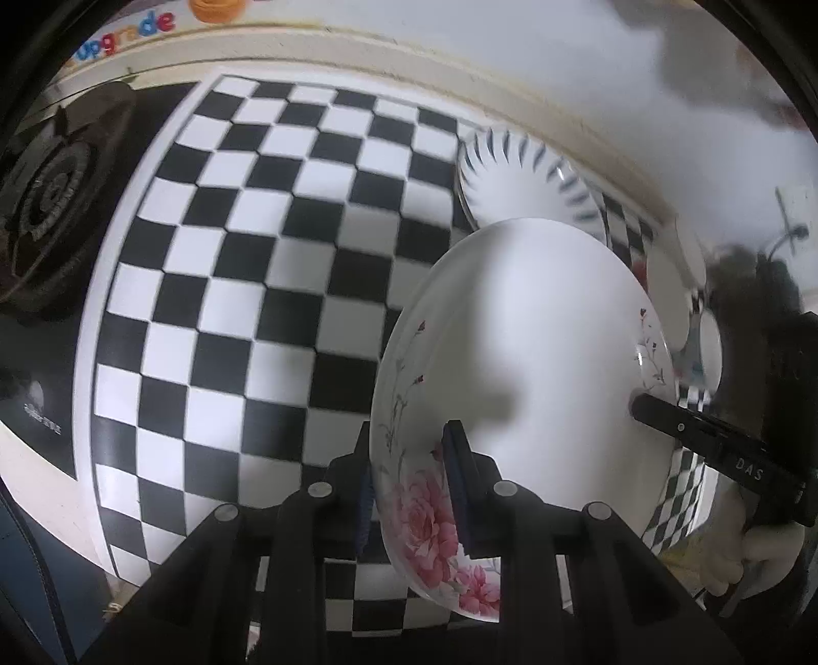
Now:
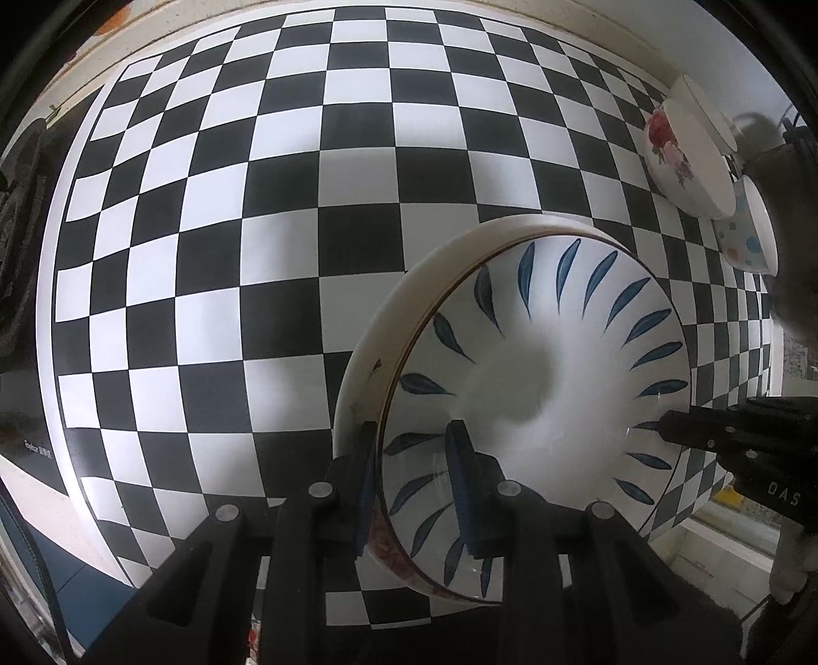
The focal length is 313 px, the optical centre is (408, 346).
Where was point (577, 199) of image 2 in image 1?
hidden
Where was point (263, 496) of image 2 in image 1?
hidden
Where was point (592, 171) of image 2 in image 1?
hidden
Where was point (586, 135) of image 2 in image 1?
hidden
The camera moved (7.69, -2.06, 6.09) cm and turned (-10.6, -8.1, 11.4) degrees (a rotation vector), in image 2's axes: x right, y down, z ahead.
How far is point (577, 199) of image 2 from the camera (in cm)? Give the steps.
Same point in image 1: hidden, so can't triangulate
Depth ≈ 21.7 cm
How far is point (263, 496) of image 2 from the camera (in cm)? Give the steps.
Same point in image 1: hidden, so can't triangulate
Depth ≈ 18.3 cm
